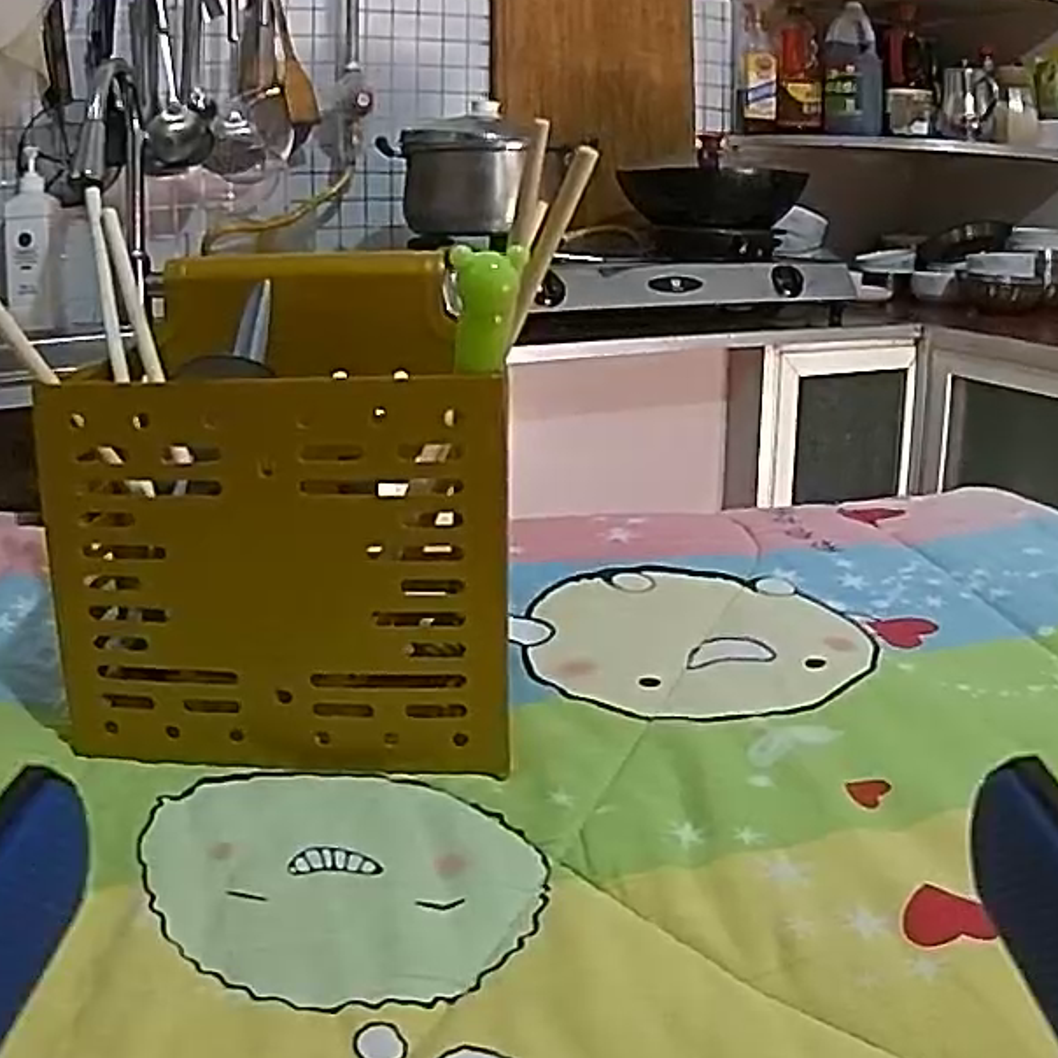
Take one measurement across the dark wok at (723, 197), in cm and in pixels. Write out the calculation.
Actual size ≈ 27.7 cm
Endpoints: (626, 197), (797, 197)
Apparent size = 797 - 626 = 171 px
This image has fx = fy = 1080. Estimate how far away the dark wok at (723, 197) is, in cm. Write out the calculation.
Distance = focal length · actual size / apparent size = 1080 · 27.7 / 171 = 174.9 cm
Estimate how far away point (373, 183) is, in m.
1.777
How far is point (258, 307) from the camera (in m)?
0.374
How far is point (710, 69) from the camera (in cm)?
206.9
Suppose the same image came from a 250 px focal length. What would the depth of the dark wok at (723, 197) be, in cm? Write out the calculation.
Distance = focal length · actual size / apparent size = 250 · 27.7 / 171 = 40.5 cm
